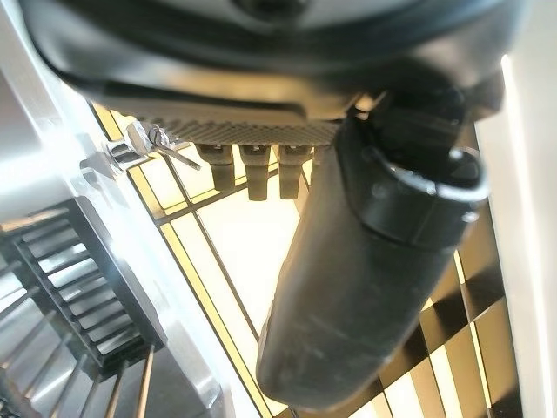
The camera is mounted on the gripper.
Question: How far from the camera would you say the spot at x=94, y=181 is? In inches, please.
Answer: I'd estimate 14.1 inches.

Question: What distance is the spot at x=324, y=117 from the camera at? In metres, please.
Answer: Estimated at 0.062 metres.

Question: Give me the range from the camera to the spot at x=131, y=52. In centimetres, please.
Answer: It's about 4.4 centimetres away.

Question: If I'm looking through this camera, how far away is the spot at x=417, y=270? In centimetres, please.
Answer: 6.0 centimetres, roughly.

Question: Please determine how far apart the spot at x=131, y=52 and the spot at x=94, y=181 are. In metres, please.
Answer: I get 0.396 metres.

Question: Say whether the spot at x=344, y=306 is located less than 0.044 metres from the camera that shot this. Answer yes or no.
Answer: no

